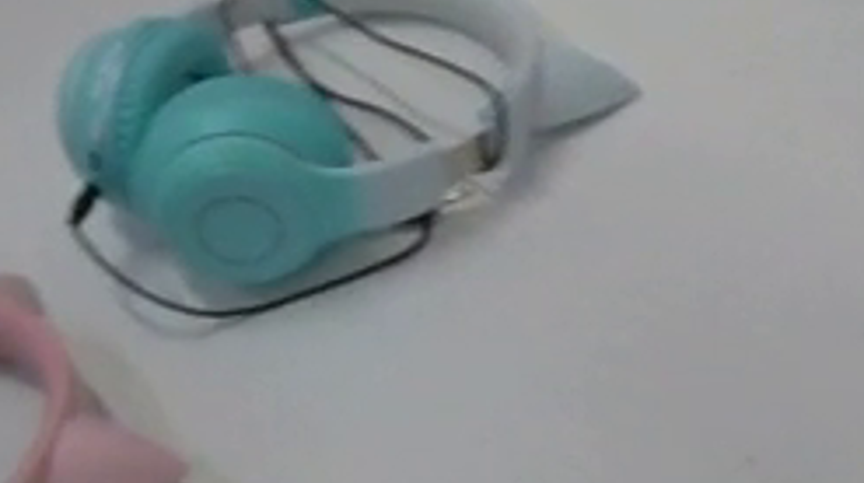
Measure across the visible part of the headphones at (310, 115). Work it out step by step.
Real span ≈ 20.4 cm
Edges: (82, 197), (543, 32)
Span in pixels = √((543 - 82)² + (197 - 32)²) = 490 px
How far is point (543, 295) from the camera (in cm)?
52.6
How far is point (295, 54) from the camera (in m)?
0.658
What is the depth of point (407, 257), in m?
0.555
